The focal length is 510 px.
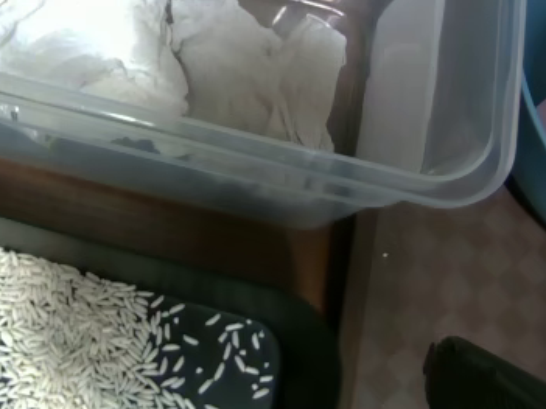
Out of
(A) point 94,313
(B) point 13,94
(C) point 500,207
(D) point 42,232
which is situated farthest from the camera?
(C) point 500,207

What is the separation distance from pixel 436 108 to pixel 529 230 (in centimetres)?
10.8

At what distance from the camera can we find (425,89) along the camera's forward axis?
0.597 feet

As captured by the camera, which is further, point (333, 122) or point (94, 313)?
point (333, 122)

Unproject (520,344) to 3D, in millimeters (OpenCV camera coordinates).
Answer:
(103, 59, 234)

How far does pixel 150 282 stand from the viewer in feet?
0.624

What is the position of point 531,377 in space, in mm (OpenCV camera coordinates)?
(38, 26, 83)

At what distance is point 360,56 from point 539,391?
0.628 feet

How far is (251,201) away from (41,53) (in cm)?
10.0

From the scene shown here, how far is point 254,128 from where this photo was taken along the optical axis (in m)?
0.195

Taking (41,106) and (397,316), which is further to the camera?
(397,316)

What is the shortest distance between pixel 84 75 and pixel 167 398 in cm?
12.8

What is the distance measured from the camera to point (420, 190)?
0.134 meters

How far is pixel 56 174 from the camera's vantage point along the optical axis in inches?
7.95

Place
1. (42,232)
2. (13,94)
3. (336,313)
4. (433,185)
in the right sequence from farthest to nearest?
1. (336,313)
2. (42,232)
3. (433,185)
4. (13,94)

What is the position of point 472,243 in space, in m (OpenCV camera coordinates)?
(0.086, 0.017, 0.240)

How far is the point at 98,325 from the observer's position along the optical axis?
0.190 m

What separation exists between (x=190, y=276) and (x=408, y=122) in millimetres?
95

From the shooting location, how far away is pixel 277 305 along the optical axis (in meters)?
0.189

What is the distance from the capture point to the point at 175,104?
0.611 feet

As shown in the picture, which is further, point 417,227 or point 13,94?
point 417,227

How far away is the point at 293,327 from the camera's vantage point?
0.196 metres

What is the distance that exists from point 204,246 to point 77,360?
67 millimetres
